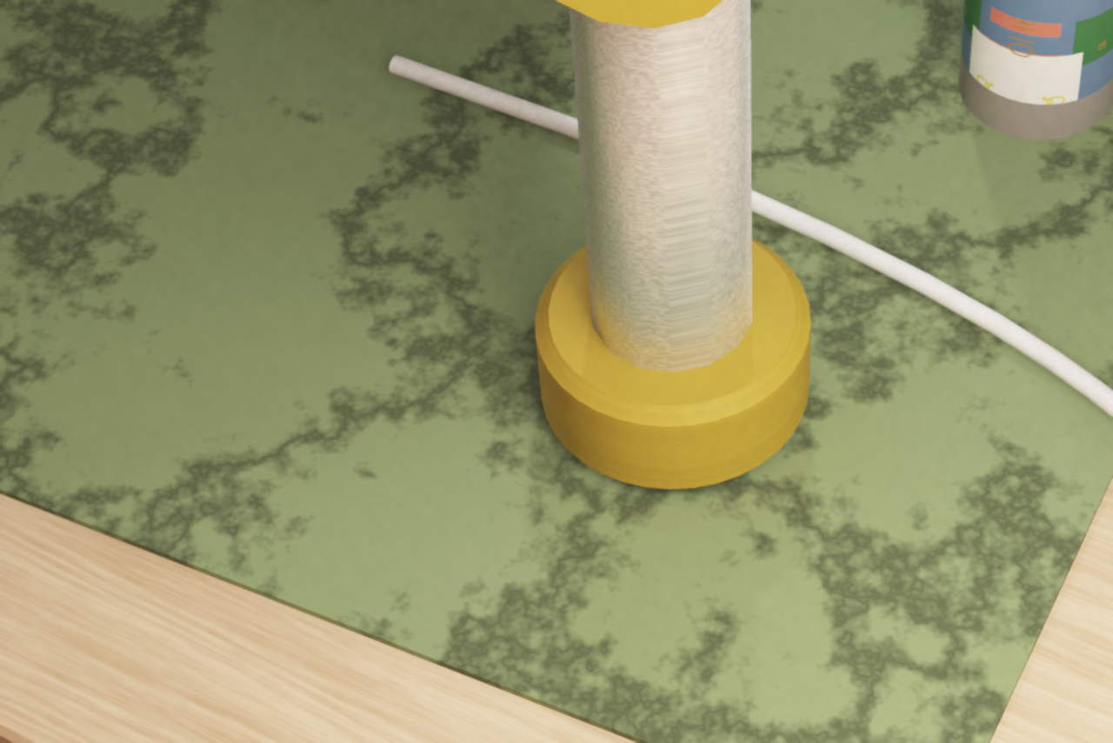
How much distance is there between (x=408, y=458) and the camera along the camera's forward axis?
757 mm

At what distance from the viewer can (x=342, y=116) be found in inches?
33.41

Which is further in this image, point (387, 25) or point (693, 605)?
point (387, 25)

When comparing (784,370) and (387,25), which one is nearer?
(784,370)

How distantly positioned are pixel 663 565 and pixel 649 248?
0.09 metres

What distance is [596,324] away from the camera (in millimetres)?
733

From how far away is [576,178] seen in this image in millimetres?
825

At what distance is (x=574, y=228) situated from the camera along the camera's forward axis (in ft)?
2.66

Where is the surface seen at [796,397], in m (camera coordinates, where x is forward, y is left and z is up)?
(0.740, -0.066, -0.007)

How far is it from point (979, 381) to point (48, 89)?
1.033ft

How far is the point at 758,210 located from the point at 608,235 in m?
0.12

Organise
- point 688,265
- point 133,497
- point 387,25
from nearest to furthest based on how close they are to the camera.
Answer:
point 688,265 < point 133,497 < point 387,25

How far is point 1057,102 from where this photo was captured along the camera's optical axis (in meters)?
0.81

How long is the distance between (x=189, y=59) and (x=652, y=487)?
0.23m

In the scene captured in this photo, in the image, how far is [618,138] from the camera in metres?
0.66

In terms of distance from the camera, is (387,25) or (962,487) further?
(387,25)

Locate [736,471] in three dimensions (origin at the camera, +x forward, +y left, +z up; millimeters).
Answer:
(739, -49, -27)

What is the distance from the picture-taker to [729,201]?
68.6 centimetres

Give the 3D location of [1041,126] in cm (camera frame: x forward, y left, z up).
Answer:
(82.0, -14.7, 7.4)

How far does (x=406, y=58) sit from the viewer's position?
2.811ft

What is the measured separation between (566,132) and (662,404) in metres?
0.14

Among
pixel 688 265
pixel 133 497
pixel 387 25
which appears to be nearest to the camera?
pixel 688 265

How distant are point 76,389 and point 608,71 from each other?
0.22 meters
